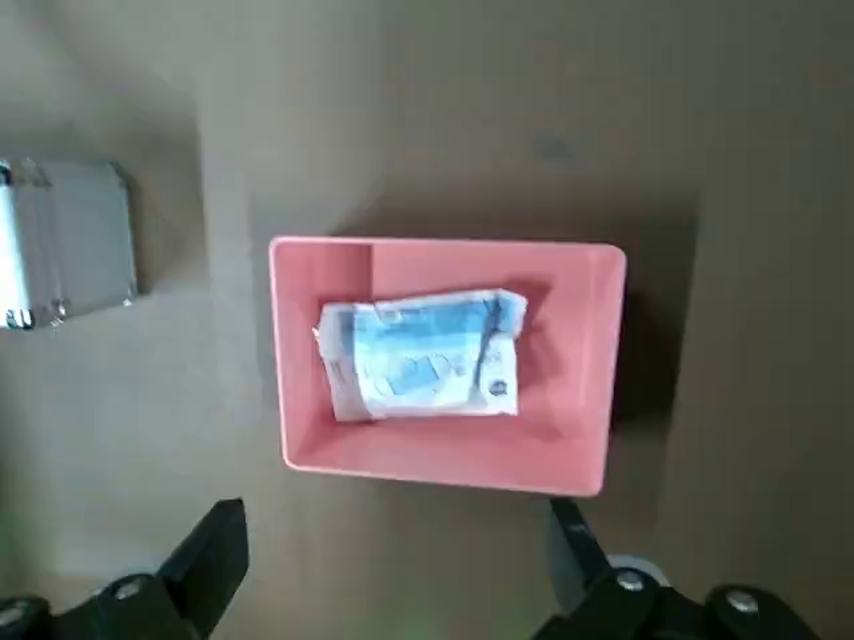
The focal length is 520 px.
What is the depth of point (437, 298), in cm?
55.6
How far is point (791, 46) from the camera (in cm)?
46.3
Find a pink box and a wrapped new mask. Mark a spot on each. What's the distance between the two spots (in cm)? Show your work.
Pink box: at (439, 462), depth ≈ 54.5 cm
Wrapped new mask: at (426, 358), depth ≈ 56.5 cm
Offset in the image plane ≈ 10.9 cm
Depth offset = 56.5 - 54.5 = 2.0 cm
Total distance = √(offset in the image plane² + depth offset²) = √(10.9² + 2.0²) = 11.1 cm
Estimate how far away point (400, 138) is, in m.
0.538
